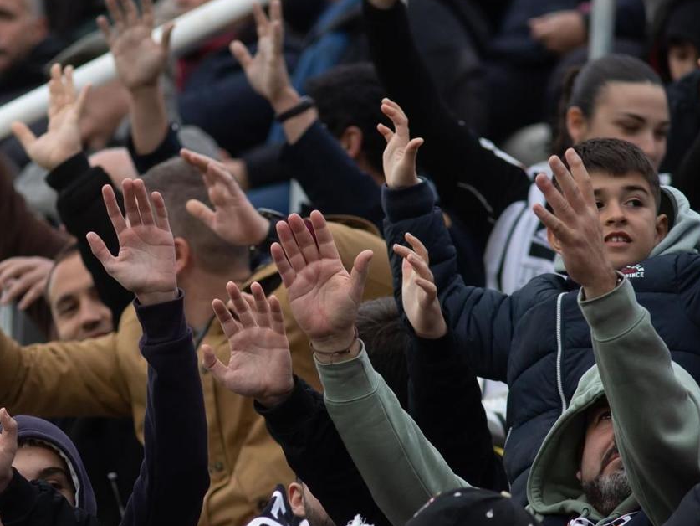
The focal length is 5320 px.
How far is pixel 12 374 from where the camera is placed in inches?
551

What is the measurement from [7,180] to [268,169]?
1.60 m

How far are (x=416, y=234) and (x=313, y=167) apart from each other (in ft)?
5.91

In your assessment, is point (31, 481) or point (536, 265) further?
point (536, 265)

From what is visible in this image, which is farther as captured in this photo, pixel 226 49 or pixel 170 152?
pixel 226 49

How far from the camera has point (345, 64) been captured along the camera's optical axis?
17399 millimetres

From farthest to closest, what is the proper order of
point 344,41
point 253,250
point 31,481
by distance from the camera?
1. point 344,41
2. point 253,250
3. point 31,481

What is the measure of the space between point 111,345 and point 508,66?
4.89 m

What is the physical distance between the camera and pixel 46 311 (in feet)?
52.3

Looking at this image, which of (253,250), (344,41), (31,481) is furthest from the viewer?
(344,41)

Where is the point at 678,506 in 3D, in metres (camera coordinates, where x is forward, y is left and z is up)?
(10.66, -0.66, -0.49)

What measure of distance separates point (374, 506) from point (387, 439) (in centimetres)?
72

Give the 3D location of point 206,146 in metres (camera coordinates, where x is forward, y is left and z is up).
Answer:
(15.85, 0.43, 0.34)

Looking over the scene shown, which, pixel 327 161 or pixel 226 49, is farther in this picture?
pixel 226 49

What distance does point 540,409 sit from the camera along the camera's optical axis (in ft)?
40.4

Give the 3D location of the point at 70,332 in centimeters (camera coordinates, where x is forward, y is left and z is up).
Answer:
(1506, 79, -20)

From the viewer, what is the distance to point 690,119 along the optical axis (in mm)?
15827

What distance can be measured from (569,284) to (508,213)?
232 centimetres

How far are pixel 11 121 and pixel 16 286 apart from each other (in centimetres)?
51

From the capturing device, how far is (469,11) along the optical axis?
1835 centimetres

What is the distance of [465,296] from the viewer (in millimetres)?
12896

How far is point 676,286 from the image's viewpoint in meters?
12.1

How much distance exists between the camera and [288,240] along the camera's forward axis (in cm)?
1217
